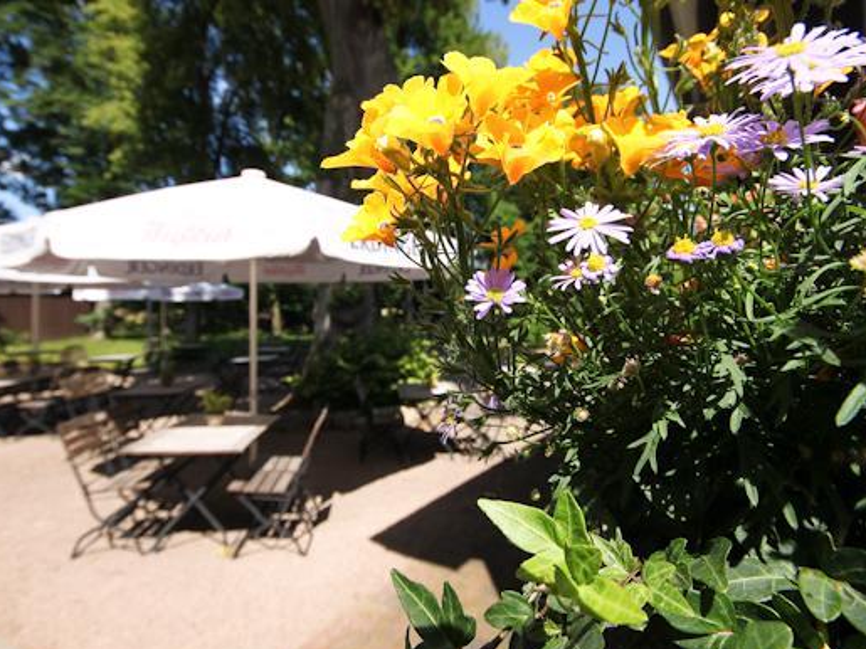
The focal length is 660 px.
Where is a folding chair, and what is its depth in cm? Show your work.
Position in the image: (279, 495)
Edge pixels: (234, 557), (323, 407)
Size in the image = √((323 - 234)² + (557 - 407)²) = 174 px
Physical size ≈ 103.9 cm
Distance from the camera = focal length · physical size / size in the image = 660 · 103.9 / 174 = 394.1 cm
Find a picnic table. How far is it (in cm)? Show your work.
Position in the image: (199, 451)
Edge pixels: (152, 548), (241, 416)
Size in the image = √((241 - 152)² + (548 - 416)²) = 159 px
Physical size ≈ 97.3 cm
Distance from the camera = focal length · physical size / size in the image = 660 · 97.3 / 159 = 403.9 cm
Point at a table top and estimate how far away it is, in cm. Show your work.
Position in the image: (200, 437)
Edge pixels: (120, 451), (274, 419)
Size in the image = √((274 - 120)² + (451 - 419)²) = 157 px
Physical size ≈ 96.3 cm
Distance from the camera = focal length · physical size / size in the image = 660 · 96.3 / 157 = 404.8 cm
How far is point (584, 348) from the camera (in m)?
1.330
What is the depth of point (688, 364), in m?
1.257
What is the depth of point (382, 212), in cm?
137.9
